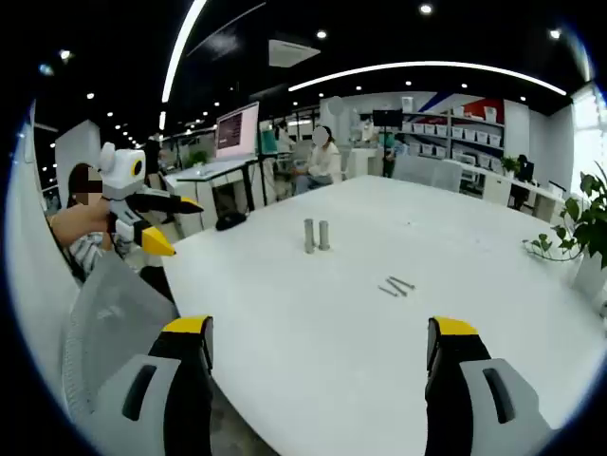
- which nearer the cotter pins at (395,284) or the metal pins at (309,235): The cotter pins.
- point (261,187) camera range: 2.205 metres.
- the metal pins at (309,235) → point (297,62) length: 3.761 metres.
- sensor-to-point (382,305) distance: 0.287 metres.
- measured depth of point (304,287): 0.339 metres.
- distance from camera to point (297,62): 2.653 metres.
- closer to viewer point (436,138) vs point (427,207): Point (427,207).
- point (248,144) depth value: 0.743 metres.
